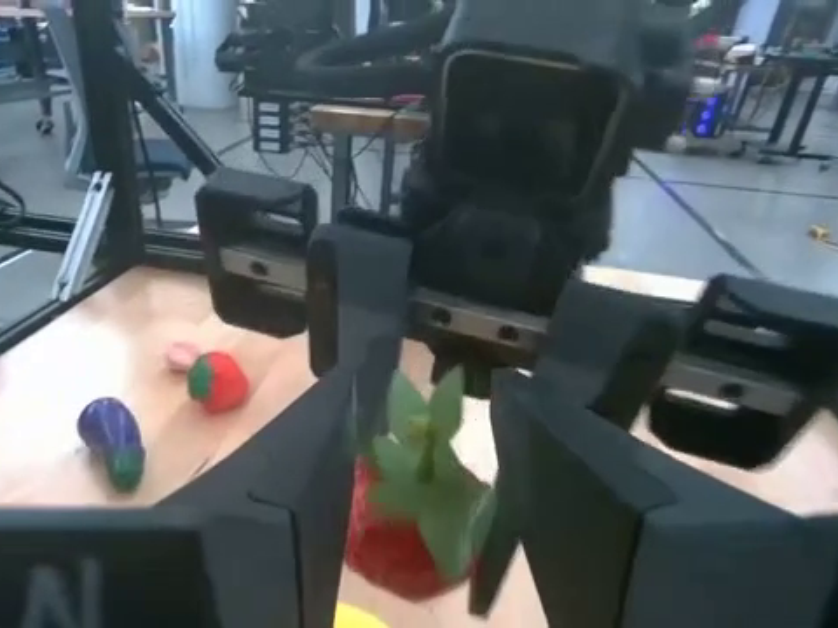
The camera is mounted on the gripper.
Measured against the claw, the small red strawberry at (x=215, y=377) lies left.
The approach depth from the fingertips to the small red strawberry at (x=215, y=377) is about 284 millimeters.
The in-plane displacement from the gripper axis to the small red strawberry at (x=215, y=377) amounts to 121 millimeters left and 141 millimeters down.
